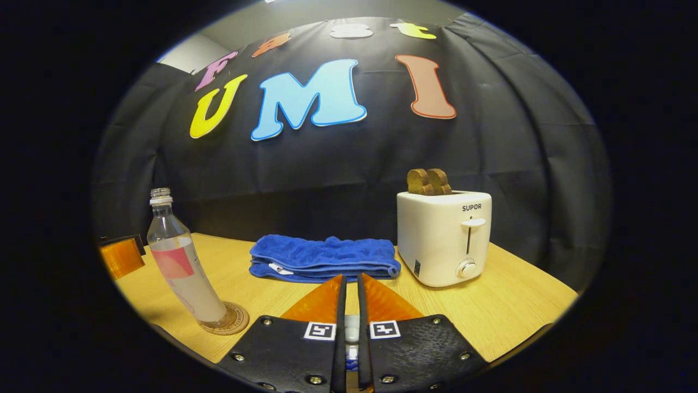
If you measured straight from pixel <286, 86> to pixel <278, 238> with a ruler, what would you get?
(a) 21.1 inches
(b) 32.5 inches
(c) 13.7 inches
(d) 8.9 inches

a

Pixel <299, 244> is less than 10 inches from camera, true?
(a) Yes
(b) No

b

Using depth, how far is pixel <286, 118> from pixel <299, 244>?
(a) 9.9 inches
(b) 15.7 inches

b

